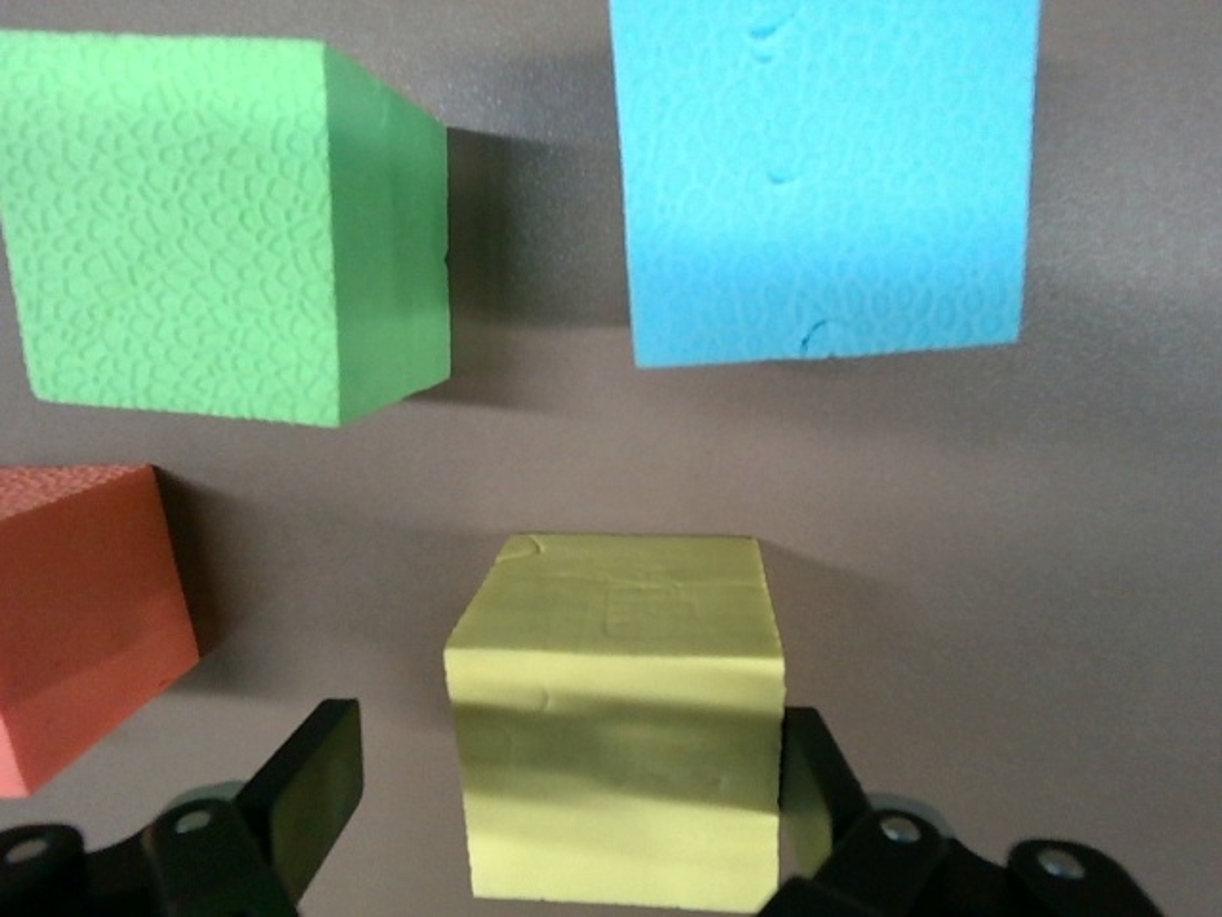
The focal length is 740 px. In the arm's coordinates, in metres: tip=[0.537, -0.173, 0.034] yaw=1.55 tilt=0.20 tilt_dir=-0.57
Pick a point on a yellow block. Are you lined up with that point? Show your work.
Yellow block: pixel (621, 736)
Where the gripper would land: (570, 746)
Error right in the picture: about 0.014 m
Error up in the picture: about 0.016 m
Picture right, in the arm's axes = (cos(yaw), sin(yaw)) = (cos(1.55), sin(1.55)) = (0.021, 1.000)
Picture up, in the arm's axes = (-sin(yaw), cos(yaw)) = (-1.000, 0.021)
Move = error right * picture right + error up * picture up = 0.014 * (0.021, 1.000) + 0.016 * (-1.000, 0.021) = (-0.016, 0.014) m
Target = tip + move = (0.537, -0.173) + (-0.016, 0.014) = (0.521, -0.159) m
Distance to move = sqrt((-0.016)^2 + 0.014^2) = 0.021 m
Lined up (within 0.02 m)? 0.021 >= 0.02, so no
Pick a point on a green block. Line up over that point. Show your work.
Green block: pixel (210, 220)
Where the gripper would land: (570, 746)
Error right in the picture: about -0.053 m
Error up in the picture: about 0.111 m
Picture right, in the arm's axes = (cos(yaw), sin(yaw)) = (cos(1.55), sin(1.55)) = (0.021, 1.000)
Picture up, in the arm's axes = (-sin(yaw), cos(yaw)) = (-1.000, 0.021)
Move = error right * picture right + error up * picture up = -0.053 * (0.021, 1.000) + 0.111 * (-1.000, 0.021) = (-0.112, -0.051) m
Target = tip + move = (0.537, -0.173) + (-0.112, -0.051) = (0.425, -0.224) m
Distance to move = sqrt((-0.112)^2 + (-0.051)^2) = 0.123 m
Lined up already (within 0.02 m)? 0.123 >= 0.02, so no
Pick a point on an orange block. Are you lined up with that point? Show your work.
Orange block: pixel (77, 612)
Where the gripper would land: (570, 746)
Error right in the picture: about -0.122 m
Error up in the picture: about 0.024 m
Picture right, in the arm's axes = (cos(yaw), sin(yaw)) = (cos(1.55), sin(1.55)) = (0.021, 1.000)
Picture up, in the arm's axes = (-sin(yaw), cos(yaw)) = (-1.000, 0.021)
Move = error right * picture right + error up * picture up = -0.122 * (0.021, 1.000) + 0.024 * (-1.000, 0.021) = (-0.027, -0.121) m
Target = tip + move = (0.537, -0.173) + (-0.027, -0.121) = (0.510, -0.294) m
Distance to move = sqrt((-0.027)^2 + (-0.121)^2) = 0.124 m
Lined up (within 0.02 m)? 0.124 >= 0.02, so no
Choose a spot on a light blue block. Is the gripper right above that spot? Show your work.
Light blue block: pixel (821, 172)
Where the gripper would land: (570, 746)
Error right in the picture: about 0.045 m
Error up in the picture: about 0.115 m
Picture right, in the arm's axes = (cos(yaw), sin(yaw)) = (cos(1.55), sin(1.55)) = (0.021, 1.000)
Picture up, in the arm's axes = (-sin(yaw), cos(yaw)) = (-1.000, 0.021)
Move = error right * picture right + error up * picture up = 0.045 * (0.021, 1.000) + 0.115 * (-1.000, 0.021) = (-0.114, 0.047) m
Target = tip + move = (0.537, -0.173) + (-0.114, 0.047) = (0.423, -0.126) m
Distance to move = sqrt((-0.114)^2 + 0.047^2) = 0.123 m
Lined up (within 0.02 m)? 0.123 >= 0.02, so no
